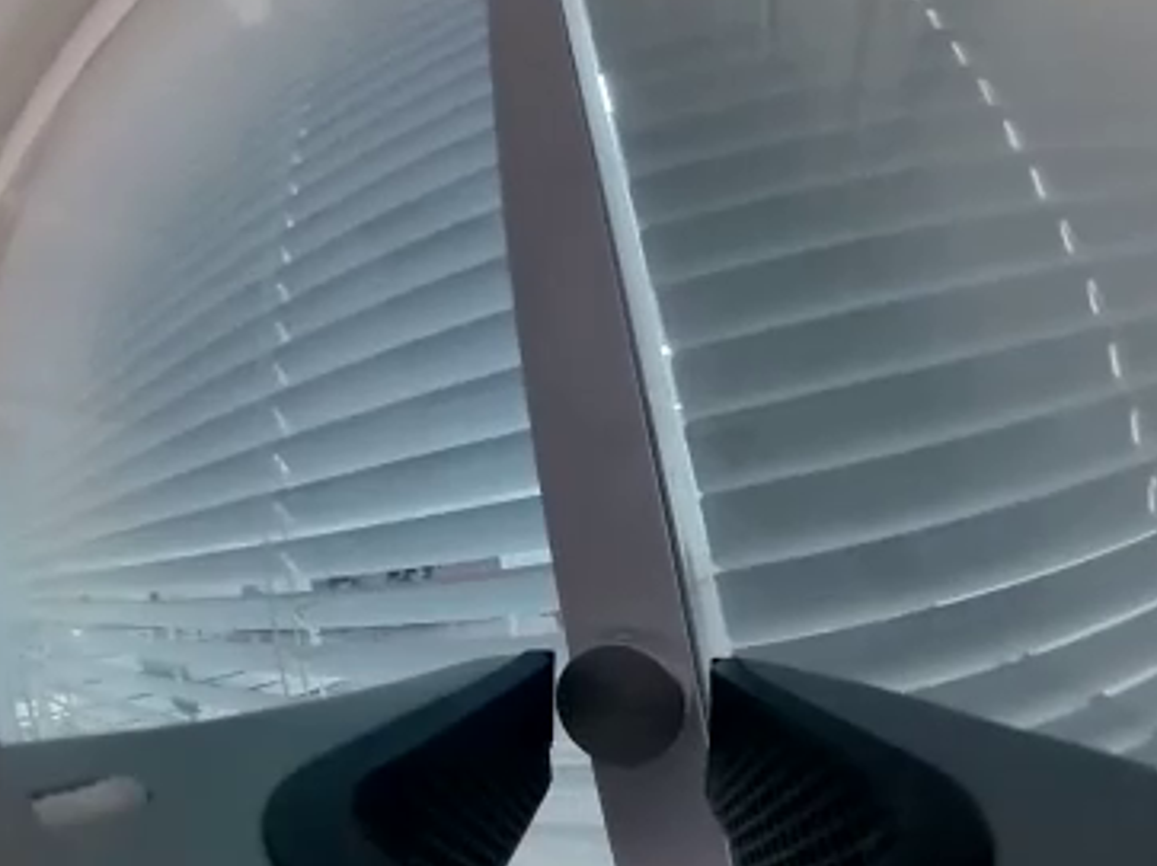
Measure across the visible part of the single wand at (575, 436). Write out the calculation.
True size ≈ 3.0 cm
Opposite edges: (533, 442), (654, 426)
Size in the image = sqrt((654 - 533)^2 + (442 - 426)^2) = 122 px
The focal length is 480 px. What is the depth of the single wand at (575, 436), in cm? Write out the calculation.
Distance from the camera = focal length * true size / size in the image = 480 * 3.0 / 122 = 11.8 cm
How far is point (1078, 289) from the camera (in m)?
0.141
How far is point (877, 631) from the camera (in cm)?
14.5
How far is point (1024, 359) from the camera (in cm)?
14.4
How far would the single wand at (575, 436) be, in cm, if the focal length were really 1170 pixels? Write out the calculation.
Distance from the camera = focal length * true size / size in the image = 1170 * 3.0 / 122 = 28.8 cm
